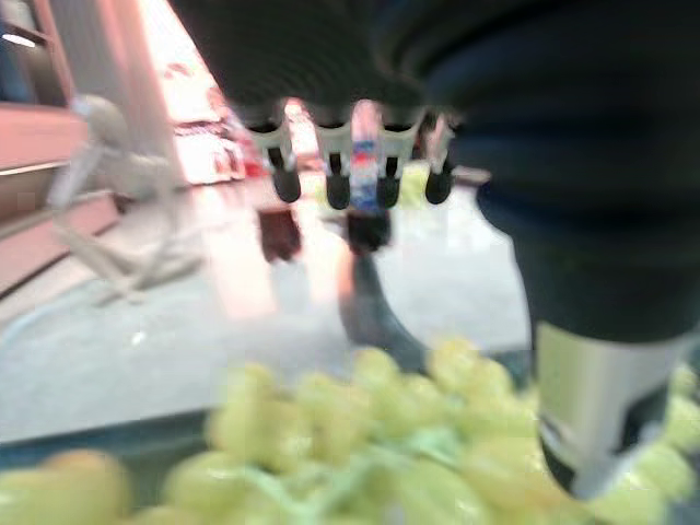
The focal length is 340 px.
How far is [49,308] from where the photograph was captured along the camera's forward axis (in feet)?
1.213

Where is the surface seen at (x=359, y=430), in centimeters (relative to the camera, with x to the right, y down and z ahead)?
(0.1, 4.8, 10.9)

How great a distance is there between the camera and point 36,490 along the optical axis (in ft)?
0.246

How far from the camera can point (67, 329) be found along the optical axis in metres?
0.320

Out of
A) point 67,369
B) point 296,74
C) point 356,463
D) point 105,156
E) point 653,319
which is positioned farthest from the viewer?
point 105,156

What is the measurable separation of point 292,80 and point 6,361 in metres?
0.361

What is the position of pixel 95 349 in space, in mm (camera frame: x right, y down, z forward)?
(-220, 58, 289)

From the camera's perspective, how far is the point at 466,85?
5.0 centimetres

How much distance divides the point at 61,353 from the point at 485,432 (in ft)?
1.099

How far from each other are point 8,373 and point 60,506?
282mm

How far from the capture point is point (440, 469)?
4.23 inches

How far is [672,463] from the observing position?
10.3 centimetres

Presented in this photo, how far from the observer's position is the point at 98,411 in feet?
0.728

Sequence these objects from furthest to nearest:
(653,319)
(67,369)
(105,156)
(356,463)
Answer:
(105,156) > (67,369) > (356,463) > (653,319)

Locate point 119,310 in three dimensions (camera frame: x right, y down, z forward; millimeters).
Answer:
(-245, 30, 355)

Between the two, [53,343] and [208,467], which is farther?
[53,343]

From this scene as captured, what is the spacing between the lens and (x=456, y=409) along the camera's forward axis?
126mm

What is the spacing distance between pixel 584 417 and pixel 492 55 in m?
0.060

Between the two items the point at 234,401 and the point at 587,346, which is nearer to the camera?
the point at 587,346

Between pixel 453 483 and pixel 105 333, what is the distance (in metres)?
0.334

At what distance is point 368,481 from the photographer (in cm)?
10.2

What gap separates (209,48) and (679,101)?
73 mm

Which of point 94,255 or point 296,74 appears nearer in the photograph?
point 296,74
